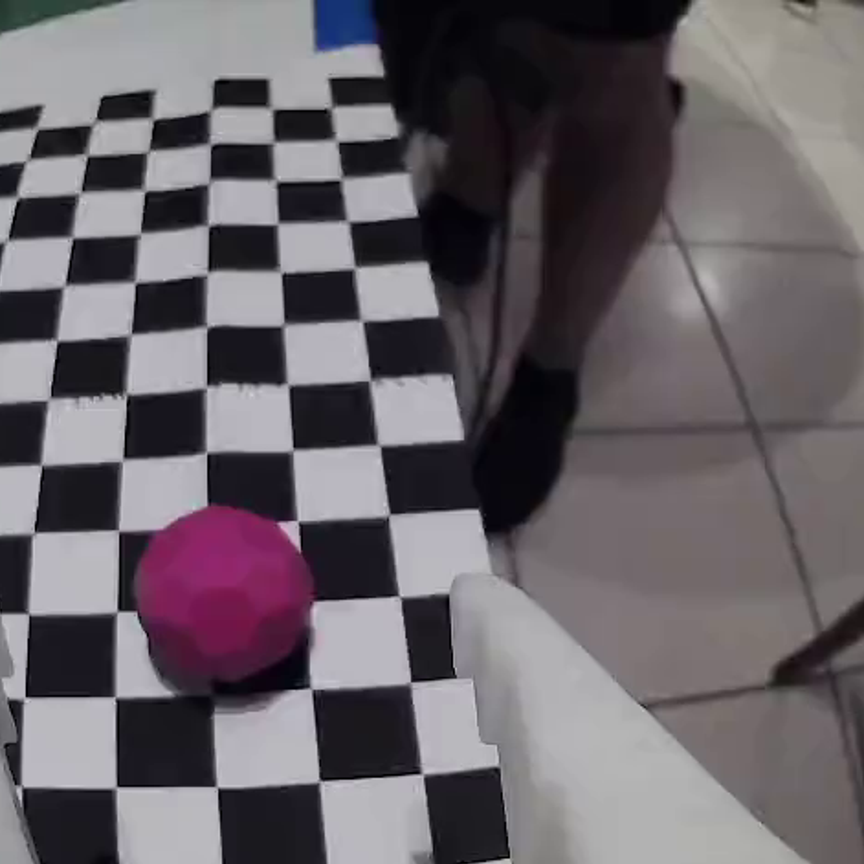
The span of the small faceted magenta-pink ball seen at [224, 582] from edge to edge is 3.2 cm.
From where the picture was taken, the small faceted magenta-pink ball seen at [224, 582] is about 17.5 cm away.
